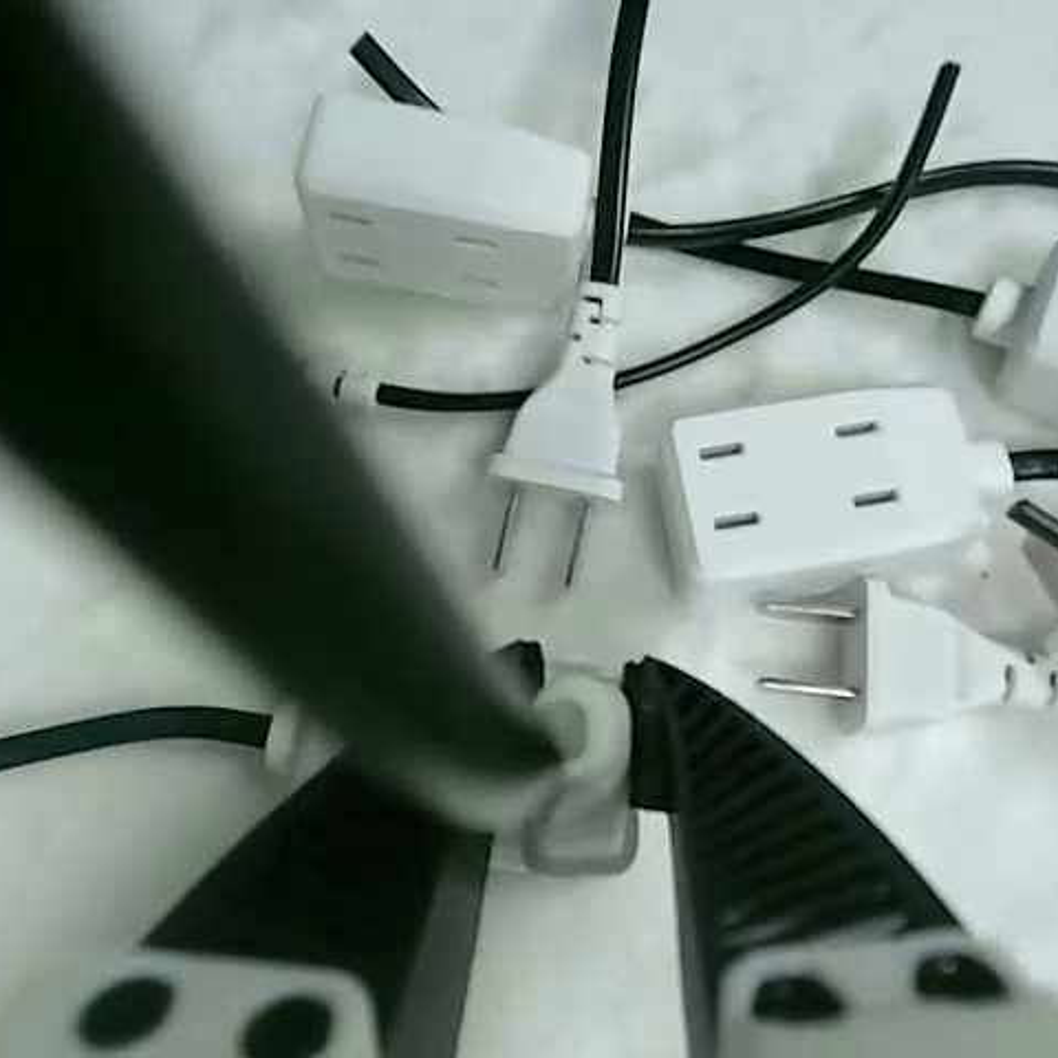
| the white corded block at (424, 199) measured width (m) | 0.030 |
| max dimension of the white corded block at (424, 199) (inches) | 1.8 |
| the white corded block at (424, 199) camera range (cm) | 16.2 |
